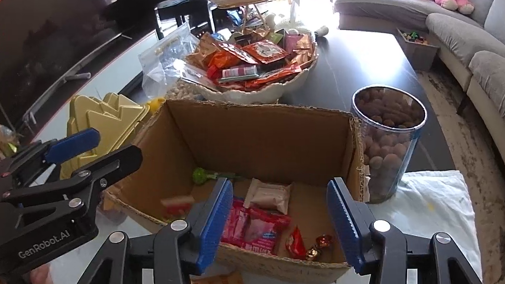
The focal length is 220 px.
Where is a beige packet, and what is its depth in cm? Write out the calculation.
Pixel: (269, 193)
Edge pixels: (246, 192), (289, 200)
Apparent span = sqrt((289 - 246)^2 + (200 - 192)^2) = 44 px
Actual span ≈ 5.9 cm
Distance = focal length * actual span / apparent span = 220 * 5.9 / 44 = 29.5 cm
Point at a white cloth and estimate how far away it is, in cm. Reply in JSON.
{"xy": [439, 198], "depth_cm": 26.3}
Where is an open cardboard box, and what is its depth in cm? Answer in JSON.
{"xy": [240, 134], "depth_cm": 26.5}
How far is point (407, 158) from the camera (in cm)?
23.6
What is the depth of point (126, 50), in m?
1.128
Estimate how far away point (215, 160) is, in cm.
31.9
